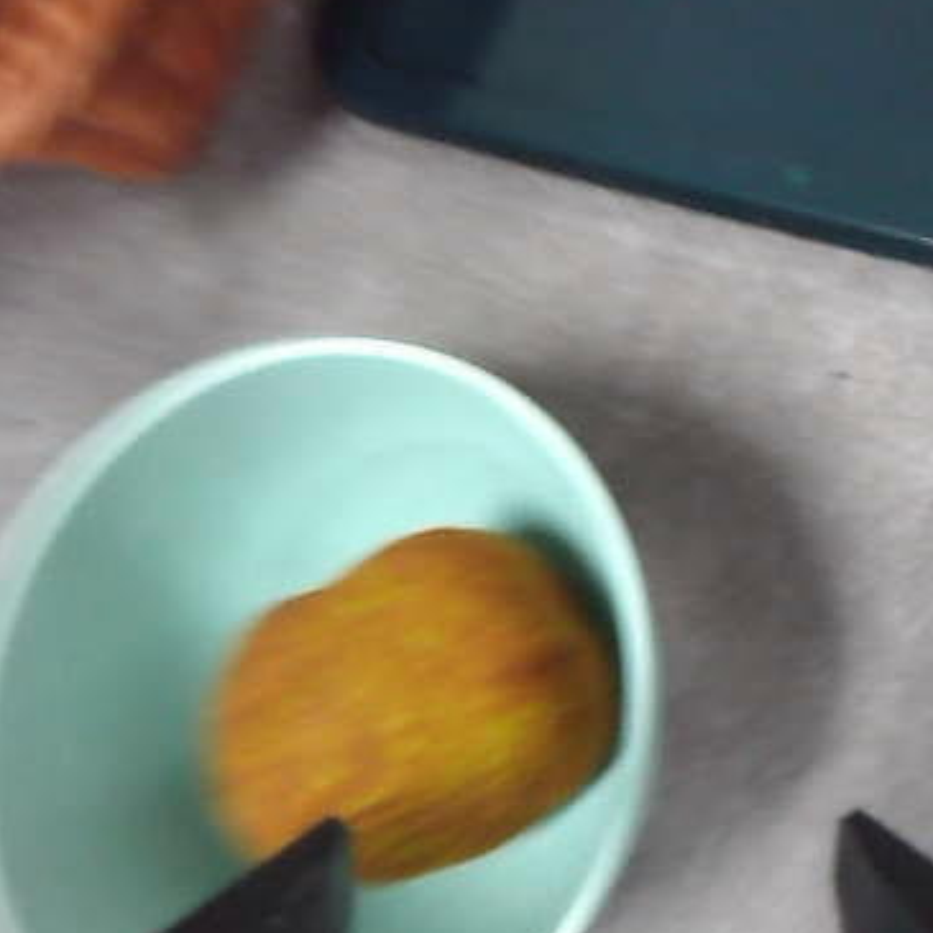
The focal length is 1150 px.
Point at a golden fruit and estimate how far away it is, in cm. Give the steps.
Location: (420, 704)
Opposite edges: (221, 818), (587, 614)
Span in pixels = √((587 − 221)² + (818 − 614)²) = 419 px
True span ≈ 7.0 cm
Distance = focal length × true span / span in pixels = 1150 × 7.0 / 419 = 19.2 cm
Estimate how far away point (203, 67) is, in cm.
26.7
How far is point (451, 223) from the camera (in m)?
0.26
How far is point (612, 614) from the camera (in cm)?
19.9
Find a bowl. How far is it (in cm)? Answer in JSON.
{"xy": [85, 660], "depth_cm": 20.6}
